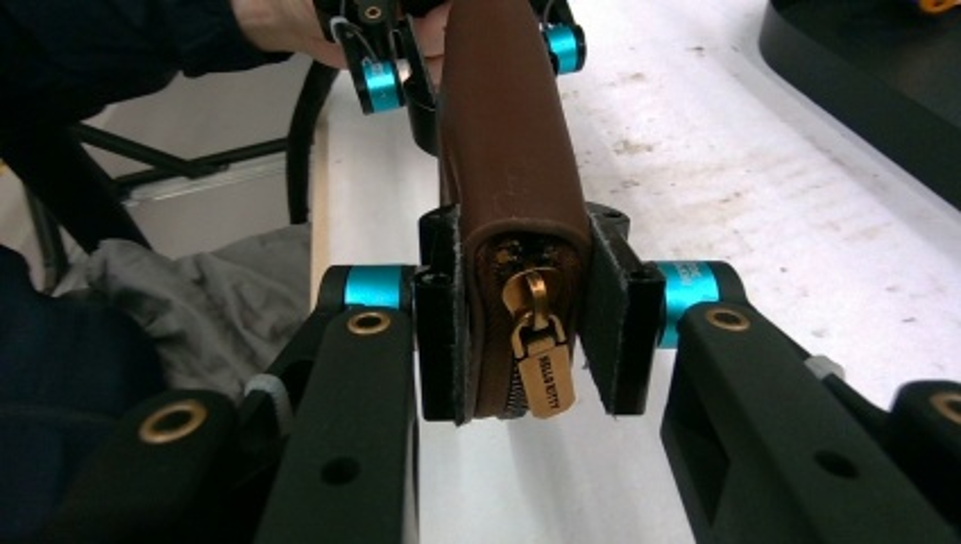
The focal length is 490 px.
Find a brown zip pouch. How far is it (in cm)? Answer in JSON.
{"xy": [508, 166], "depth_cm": 10.4}
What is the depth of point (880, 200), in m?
0.221
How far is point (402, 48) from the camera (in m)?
0.179
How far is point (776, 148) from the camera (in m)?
0.254
